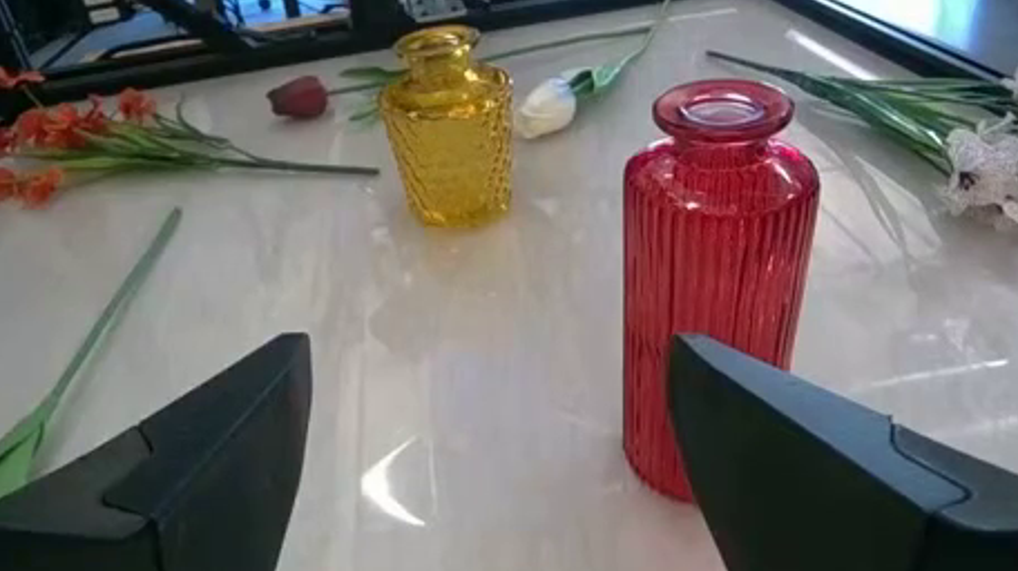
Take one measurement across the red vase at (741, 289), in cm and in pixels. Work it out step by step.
True span ≈ 4.8 cm
Endpoints: (627, 288), (803, 291)
Span in the image = √((803 − 627)² + (291 − 288)²) = 176 px
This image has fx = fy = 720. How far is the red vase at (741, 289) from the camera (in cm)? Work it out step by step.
Depth = focal length × true span / span in the image = 720 × 4.8 / 176 = 19.6 cm
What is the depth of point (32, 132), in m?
0.589
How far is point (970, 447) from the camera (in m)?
0.245
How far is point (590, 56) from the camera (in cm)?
62.9
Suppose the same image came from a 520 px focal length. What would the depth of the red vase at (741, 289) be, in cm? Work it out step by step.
Depth = focal length × true span / span in the image = 520 × 4.8 / 176 = 14.2 cm
